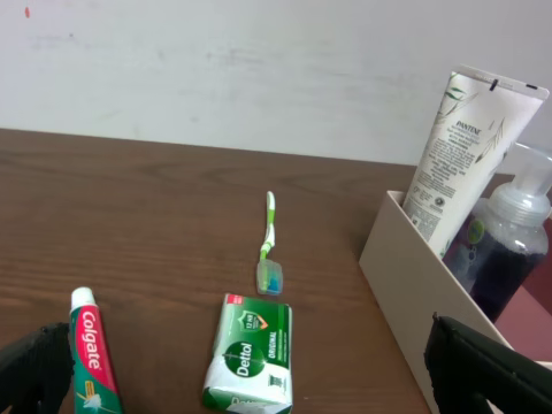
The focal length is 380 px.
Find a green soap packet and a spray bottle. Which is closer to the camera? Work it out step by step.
Green soap packet: pixel (247, 386), depth ≈ 23.7 cm
Spray bottle: pixel (498, 251), depth ≈ 29.8 cm
Comparison: 23.7 < 29.8
Closer: green soap packet
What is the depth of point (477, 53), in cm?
57.2
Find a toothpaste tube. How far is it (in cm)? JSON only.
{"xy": [94, 381], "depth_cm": 23.6}
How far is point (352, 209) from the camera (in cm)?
50.7
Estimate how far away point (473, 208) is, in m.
0.337
